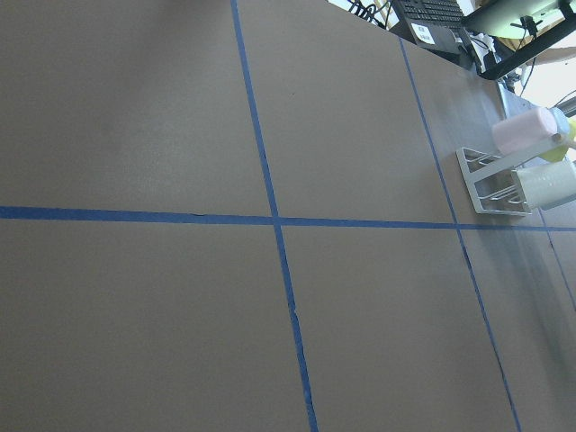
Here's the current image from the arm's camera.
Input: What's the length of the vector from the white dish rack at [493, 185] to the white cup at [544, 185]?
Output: around 116 millimetres
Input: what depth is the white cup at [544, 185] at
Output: around 757 millimetres
